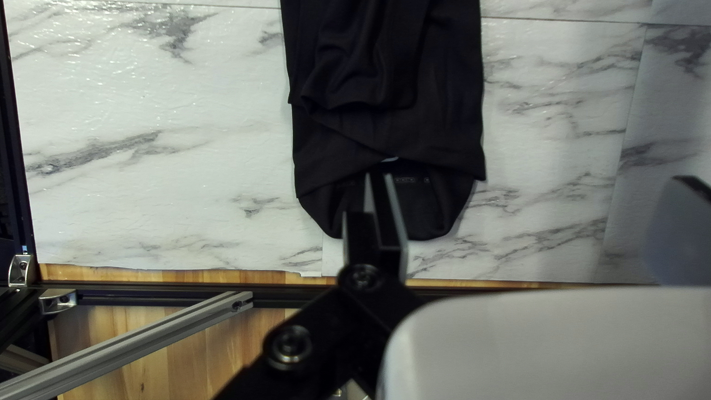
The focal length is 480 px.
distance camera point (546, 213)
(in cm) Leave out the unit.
53.2
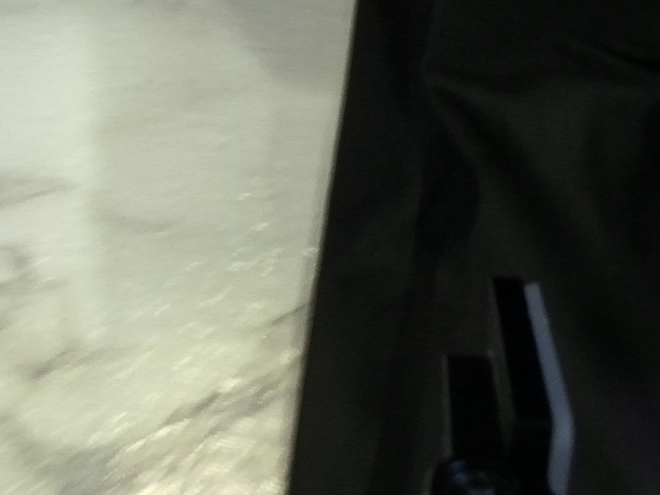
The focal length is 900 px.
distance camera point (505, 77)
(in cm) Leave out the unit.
24.4
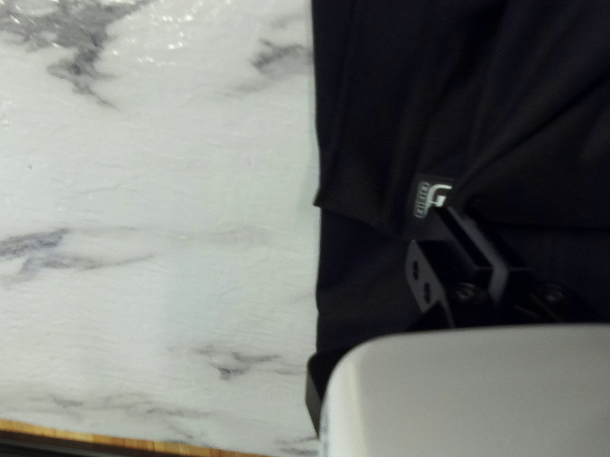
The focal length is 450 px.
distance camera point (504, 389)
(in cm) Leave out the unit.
7.2
